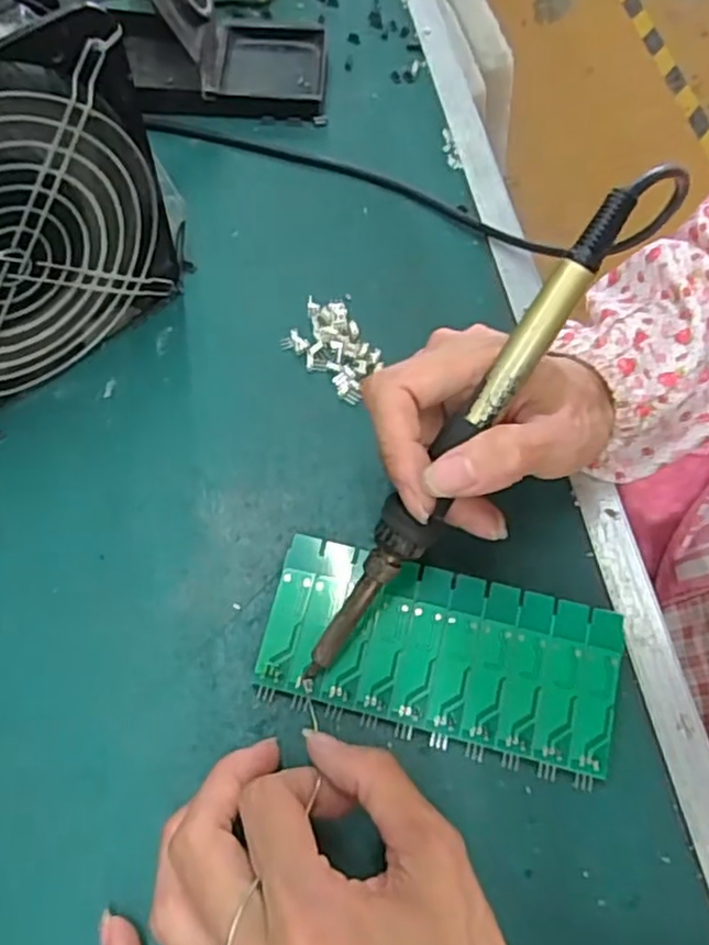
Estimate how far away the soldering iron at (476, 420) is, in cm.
25.4
